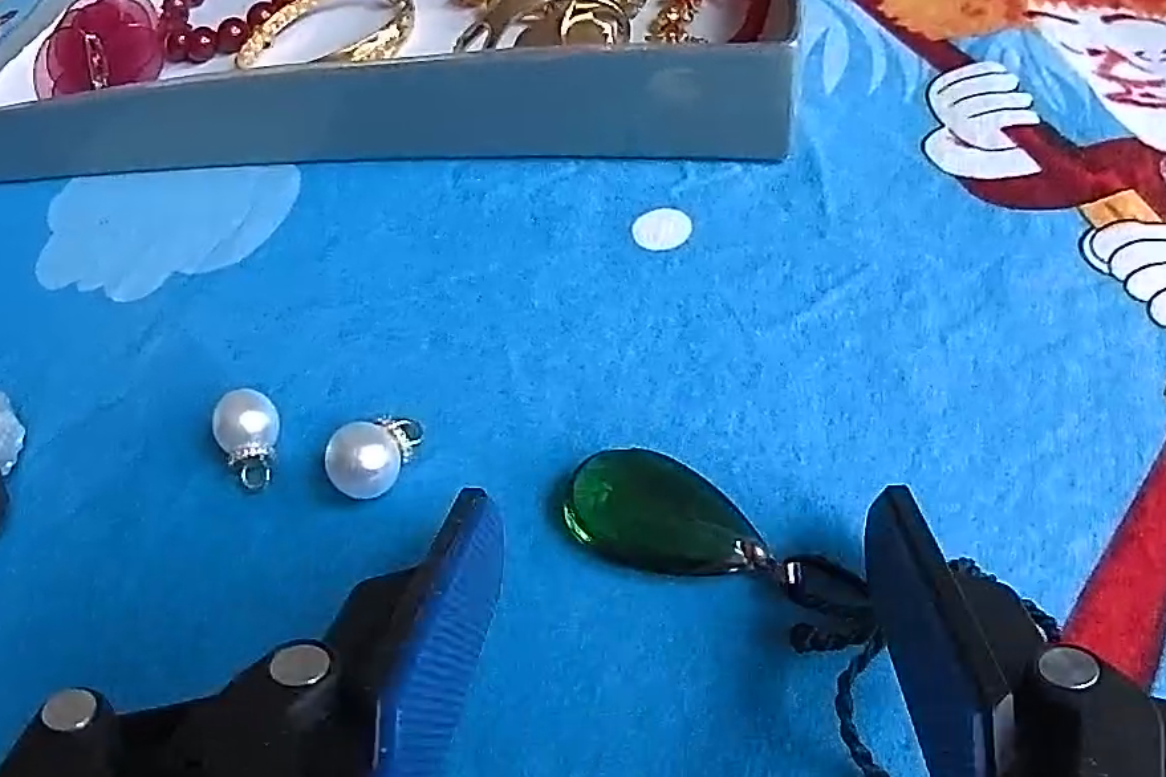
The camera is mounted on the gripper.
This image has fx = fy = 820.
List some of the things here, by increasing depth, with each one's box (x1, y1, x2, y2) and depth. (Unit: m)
- green teardrop pendant: [562, 449, 771, 577], 0.128 m
- white pearl earring: [324, 418, 423, 500], 0.132 m
- white pearl earring: [211, 388, 281, 492], 0.138 m

